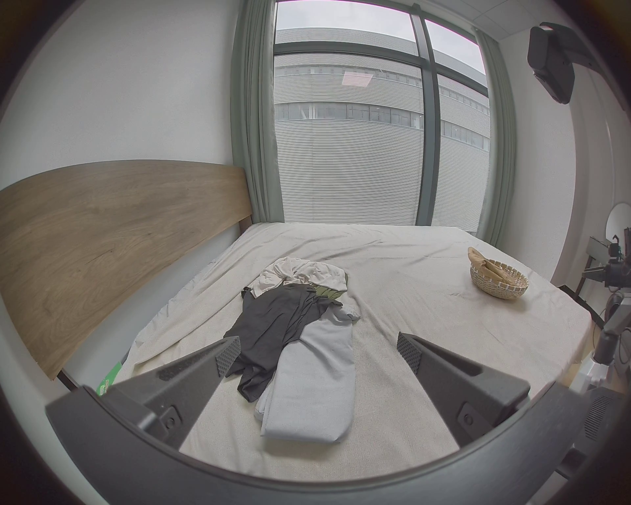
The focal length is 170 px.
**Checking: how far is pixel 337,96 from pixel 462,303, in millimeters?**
1650 mm

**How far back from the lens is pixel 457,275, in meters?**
0.623 m

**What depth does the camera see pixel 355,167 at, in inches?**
53.2 in

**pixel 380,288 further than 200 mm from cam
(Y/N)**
Y

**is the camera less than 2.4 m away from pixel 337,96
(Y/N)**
Y

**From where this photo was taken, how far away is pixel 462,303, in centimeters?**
46.1 cm

